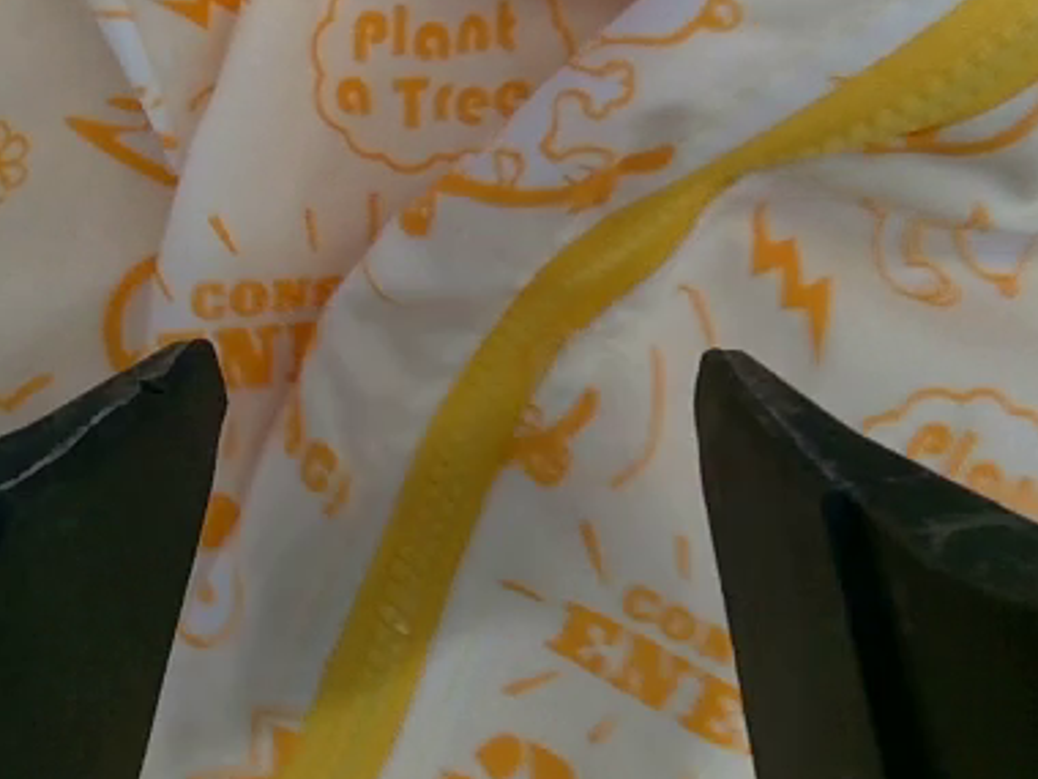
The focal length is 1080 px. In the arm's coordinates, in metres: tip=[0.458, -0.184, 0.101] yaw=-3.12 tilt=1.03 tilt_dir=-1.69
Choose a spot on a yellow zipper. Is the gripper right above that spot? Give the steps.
Yellow zipper: at (539, 326)
Where the gripper would land: (447, 372)
Error right in the image ~ 0.015 m
Error up in the image ~ 0.008 m
Image right, in the arm's axes = (cos(yaw), sin(yaw)) = (cos(-3.12), sin(-3.12)) = (-1.000, -0.022)
Image up, in the arm's axes = (-sin(yaw), cos(yaw)) = (0.022, -1.000)
Move = error right * image right + error up * image up = 0.015 * (-1.000, -0.022) + 0.008 * (0.022, -1.000) = (-0.015, -0.008) m
New position = tip + move = (0.458, -0.184) + (-0.015, -0.008) = (0.443, -0.192) m
Length of the move = sqrt((-0.015)**2 + (-0.008)**2) = 0.017 m
Lined up (within 0.02 m)? 0.017 < 0.02, so yes
